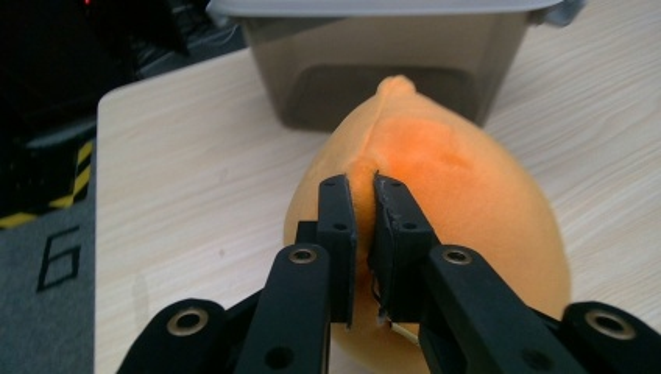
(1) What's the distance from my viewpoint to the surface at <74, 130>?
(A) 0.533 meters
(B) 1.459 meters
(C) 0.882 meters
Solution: B
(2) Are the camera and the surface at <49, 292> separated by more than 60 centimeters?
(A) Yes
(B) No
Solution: A
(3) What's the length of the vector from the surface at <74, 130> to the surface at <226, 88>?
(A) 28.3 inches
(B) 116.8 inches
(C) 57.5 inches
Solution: C
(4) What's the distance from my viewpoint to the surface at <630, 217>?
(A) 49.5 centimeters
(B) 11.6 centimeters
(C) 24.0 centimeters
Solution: C
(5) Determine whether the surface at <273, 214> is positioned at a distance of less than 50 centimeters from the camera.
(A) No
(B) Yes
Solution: B
